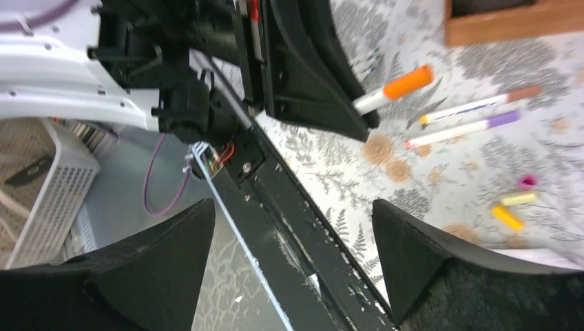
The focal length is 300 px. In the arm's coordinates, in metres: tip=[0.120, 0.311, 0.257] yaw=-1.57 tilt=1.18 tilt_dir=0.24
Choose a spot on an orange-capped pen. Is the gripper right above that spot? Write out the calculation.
Orange-capped pen: at (416, 79)
Spot straight below the gripper: (397, 225)
Error right in the image ≈ 0.058 m
Error up in the image ≈ 0.078 m
Image right, in the arm's axes = (cos(yaw), sin(yaw)) = (cos(-1.57), sin(-1.57)) = (0.001, -1.000)
Image up, in the arm's axes = (-sin(yaw), cos(yaw)) = (1.000, 0.001)
Move = error right · image right + error up · image up = 0.058 · (0.001, -1.000) + 0.078 · (1.000, 0.001) = (0.078, -0.058) m
Target = tip + move = (0.120, 0.311) + (0.078, -0.058) = (0.198, 0.253) m
Distance to move = √(0.078² + (-0.058)²) = 0.097 m
Lined up (within 0.02 m)? 0.097 ≥ 0.02, so no
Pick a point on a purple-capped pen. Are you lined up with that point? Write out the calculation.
Purple-capped pen: at (507, 117)
Spot straight below the gripper: (397, 225)
Error right in the image ≈ 0.128 m
Error up in the image ≈ 0.114 m
Image right, in the arm's axes = (cos(yaw), sin(yaw)) = (cos(-1.57), sin(-1.57)) = (0.001, -1.000)
Image up, in the arm's axes = (-sin(yaw), cos(yaw)) = (1.000, 0.001)
Move = error right · image right + error up · image up = 0.128 · (0.001, -1.000) + 0.114 · (1.000, 0.001) = (0.114, -0.128) m
Target = tip + move = (0.120, 0.311) + (0.114, -0.128) = (0.234, 0.183) m
Distance to move = √(0.114² + (-0.128)²) = 0.171 m
Lined up (within 0.02 m)? 0.171 ≥ 0.02, so no
